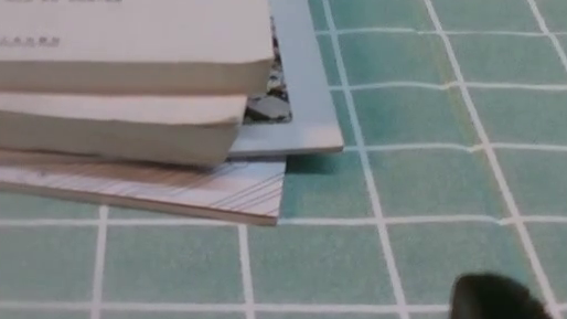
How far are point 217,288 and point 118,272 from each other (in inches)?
1.25

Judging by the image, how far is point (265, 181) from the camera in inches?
13.38

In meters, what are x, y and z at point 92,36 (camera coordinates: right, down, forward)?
(-0.065, -0.042, 0.337)

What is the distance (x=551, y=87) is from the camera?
1.283ft

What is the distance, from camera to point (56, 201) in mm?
335

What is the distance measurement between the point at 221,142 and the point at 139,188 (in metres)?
0.03

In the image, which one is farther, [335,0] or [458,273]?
[335,0]

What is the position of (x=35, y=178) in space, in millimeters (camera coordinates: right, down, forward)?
(-84, 7, 338)

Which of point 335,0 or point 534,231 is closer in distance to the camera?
point 534,231

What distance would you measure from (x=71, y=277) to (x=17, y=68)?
73mm

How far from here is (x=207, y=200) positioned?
33.4cm

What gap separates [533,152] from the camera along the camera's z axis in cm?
36.1

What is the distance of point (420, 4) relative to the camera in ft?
1.44

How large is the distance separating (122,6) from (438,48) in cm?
13.5

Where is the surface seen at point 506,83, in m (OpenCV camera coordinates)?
(0.086, -0.030, 0.393)

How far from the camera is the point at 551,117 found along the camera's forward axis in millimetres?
377

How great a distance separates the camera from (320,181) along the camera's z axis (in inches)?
13.65

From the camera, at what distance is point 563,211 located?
0.34 m

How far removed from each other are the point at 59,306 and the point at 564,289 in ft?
0.50

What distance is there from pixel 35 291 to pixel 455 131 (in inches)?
6.31
